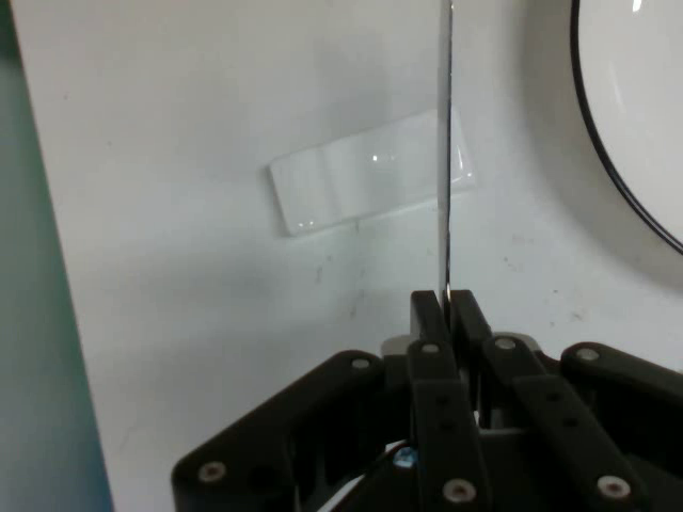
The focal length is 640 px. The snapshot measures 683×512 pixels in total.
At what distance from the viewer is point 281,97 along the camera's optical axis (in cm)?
26.0

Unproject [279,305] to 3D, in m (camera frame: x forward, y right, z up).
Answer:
(0.265, -0.026, -0.021)

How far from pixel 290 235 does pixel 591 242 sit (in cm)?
11.6

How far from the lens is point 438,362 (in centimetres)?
14.4

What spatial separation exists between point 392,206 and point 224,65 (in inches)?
3.51

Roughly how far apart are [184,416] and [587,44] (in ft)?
0.694

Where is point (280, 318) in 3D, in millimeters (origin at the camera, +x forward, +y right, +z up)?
(265, -26, -26)

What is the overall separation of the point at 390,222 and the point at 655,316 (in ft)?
0.344

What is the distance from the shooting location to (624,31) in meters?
0.226

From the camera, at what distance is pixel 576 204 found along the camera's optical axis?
24.5cm

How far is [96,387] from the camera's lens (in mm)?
281

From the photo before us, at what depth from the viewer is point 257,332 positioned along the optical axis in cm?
26.7

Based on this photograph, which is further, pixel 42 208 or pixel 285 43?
pixel 42 208

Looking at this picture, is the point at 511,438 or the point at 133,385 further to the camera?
the point at 133,385

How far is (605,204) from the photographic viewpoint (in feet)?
0.798

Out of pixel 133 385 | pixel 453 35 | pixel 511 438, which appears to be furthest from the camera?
pixel 133 385

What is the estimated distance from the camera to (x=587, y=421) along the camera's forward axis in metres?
0.109

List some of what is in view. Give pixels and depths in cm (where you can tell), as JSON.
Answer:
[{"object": "small white rest block", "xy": [362, 185], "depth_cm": 24.7}, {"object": "knife", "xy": [447, 160]}]
